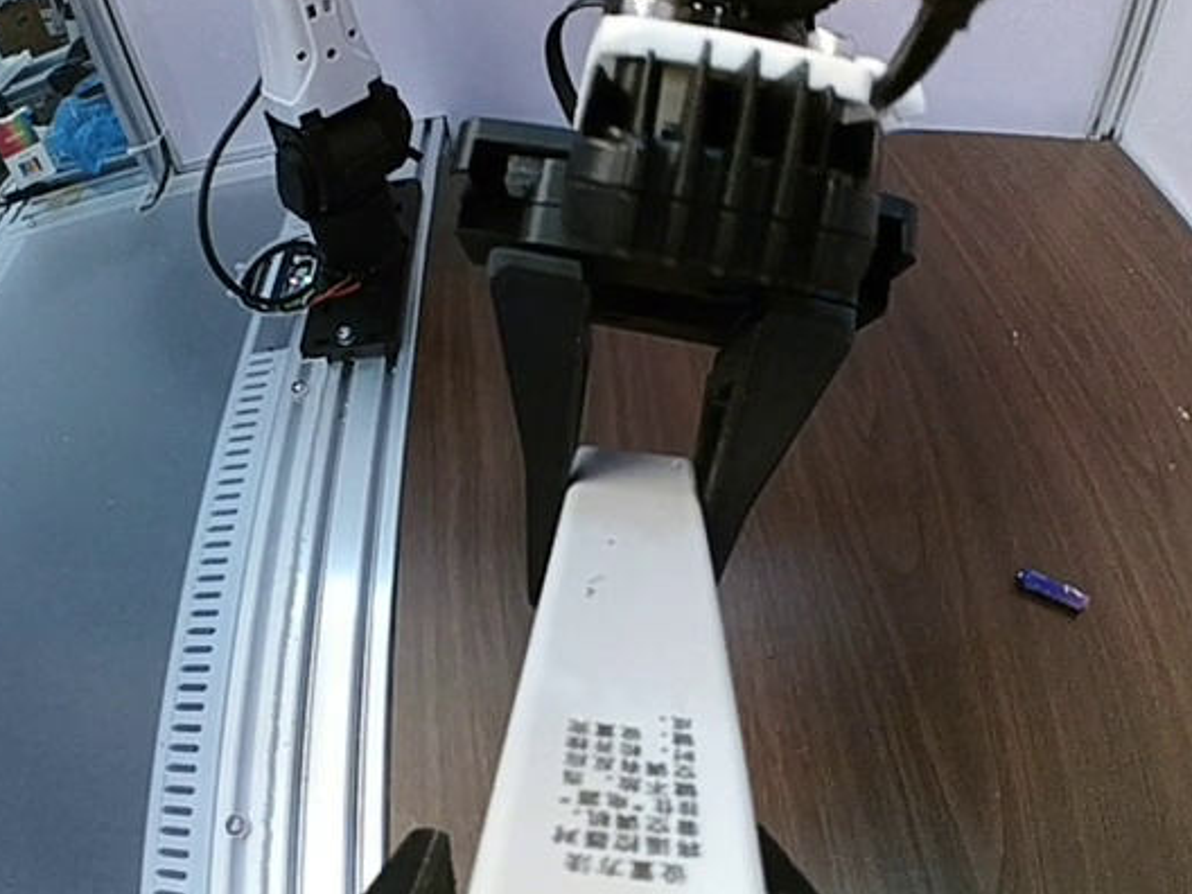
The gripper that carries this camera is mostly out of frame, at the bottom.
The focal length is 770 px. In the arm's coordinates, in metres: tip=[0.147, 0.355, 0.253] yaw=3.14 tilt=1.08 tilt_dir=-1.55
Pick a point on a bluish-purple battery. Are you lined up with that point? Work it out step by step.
Bluish-purple battery: at (1041, 585)
Where the gripper would land if lowered straight down: (585, 866)
Error right in the picture ≈ 0.235 m
Error up in the picture ≈ 0.147 m
Picture right, in the arm's axes = (cos(yaw), sin(yaw)) = (cos(3.14), sin(3.14)) = (-1.000, 0.002)
Picture up, in the arm's axes = (-sin(yaw), cos(yaw)) = (-0.002, -1.000)
Move = error right × picture right + error up × picture up = 0.235 × (-1.000, 0.002) + 0.147 × (-0.002, -1.000) = (-0.235, -0.147) m
Goal = tip + move = (0.147, 0.355) + (-0.235, -0.147) = (-0.088, 0.208) m
Distance to move = √((-0.235)² + (-0.147)²) = 0.277 m
Lined up (within 0.02 m)? 0.277 ≥ 0.02, so no
